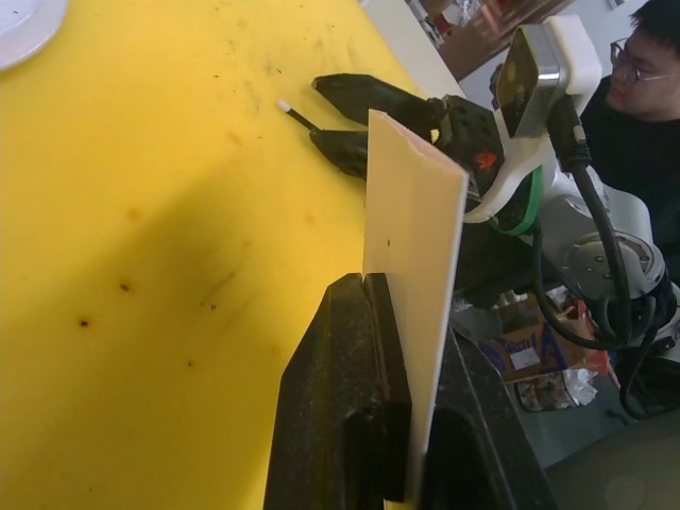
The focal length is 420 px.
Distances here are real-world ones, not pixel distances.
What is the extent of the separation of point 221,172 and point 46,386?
0.314 ft

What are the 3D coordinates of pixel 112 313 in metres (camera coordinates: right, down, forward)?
(-0.062, 0.016, 0.113)

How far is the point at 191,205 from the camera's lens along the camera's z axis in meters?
0.147

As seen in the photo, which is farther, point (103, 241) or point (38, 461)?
point (103, 241)

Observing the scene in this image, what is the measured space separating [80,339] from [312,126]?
0.523 feet

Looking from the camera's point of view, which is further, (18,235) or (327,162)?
(327,162)

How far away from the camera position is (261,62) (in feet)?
0.719

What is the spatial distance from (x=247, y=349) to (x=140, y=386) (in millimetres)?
37

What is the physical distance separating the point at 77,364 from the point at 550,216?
0.267 meters

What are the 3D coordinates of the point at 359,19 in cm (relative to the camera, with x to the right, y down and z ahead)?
(1.6, -19.9, 34.9)

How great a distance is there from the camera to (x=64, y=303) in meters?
0.105

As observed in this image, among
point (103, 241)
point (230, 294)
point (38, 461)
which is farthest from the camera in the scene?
point (230, 294)

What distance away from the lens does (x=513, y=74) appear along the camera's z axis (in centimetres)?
19.8

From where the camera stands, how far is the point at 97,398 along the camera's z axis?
0.336ft

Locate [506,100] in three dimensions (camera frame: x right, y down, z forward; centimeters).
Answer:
(8.3, -7.8, 20.9)

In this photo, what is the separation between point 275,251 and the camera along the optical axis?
0.557ft

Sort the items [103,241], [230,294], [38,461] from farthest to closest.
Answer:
[230,294], [103,241], [38,461]

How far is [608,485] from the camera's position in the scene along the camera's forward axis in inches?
7.66

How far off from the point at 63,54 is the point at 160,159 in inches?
1.71

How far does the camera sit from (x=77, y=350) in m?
0.103

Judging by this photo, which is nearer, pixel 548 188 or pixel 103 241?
pixel 103 241

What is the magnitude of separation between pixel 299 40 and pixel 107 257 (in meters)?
0.199

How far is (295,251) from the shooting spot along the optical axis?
0.179 m
